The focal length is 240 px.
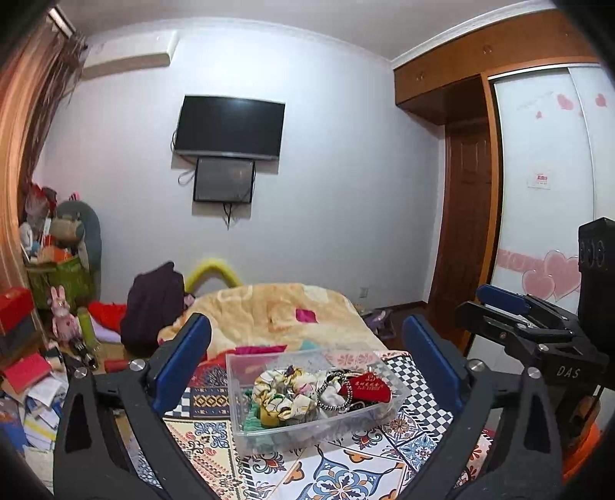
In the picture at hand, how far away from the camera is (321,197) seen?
178.7 centimetres

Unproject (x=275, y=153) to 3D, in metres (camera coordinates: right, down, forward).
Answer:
(-0.223, -0.653, 1.532)

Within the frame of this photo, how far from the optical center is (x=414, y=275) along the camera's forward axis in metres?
2.326

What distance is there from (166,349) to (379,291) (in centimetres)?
226.5

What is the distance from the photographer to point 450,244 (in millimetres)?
2115

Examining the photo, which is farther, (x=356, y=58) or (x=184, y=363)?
(x=356, y=58)

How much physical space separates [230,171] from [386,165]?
52.68 inches

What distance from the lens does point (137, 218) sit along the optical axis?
1.329m

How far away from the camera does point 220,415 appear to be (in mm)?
292

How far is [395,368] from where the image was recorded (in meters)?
0.444

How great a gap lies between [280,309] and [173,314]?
0.429m

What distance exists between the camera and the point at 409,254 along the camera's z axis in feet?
7.332

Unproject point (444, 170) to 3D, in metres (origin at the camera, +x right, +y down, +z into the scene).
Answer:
(1.470, -0.841, 2.145)

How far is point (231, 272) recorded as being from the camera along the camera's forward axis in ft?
5.367

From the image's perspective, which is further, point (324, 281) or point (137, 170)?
point (324, 281)

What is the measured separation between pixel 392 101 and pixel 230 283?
216.6 cm

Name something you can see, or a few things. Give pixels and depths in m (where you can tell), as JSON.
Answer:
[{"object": "patterned tile-print bedspread", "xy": [338, 473]}, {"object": "black-and-white braided hair band", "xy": [338, 392]}, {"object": "smaller screen", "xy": [224, 181], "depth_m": 1.447}, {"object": "floral scrunchie", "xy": [275, 392], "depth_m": 0.273}, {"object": "pink cloth", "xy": [306, 315], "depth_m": 0.909}, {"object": "dark television", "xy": [230, 129], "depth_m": 1.384}]

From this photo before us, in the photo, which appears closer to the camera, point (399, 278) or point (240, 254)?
point (240, 254)
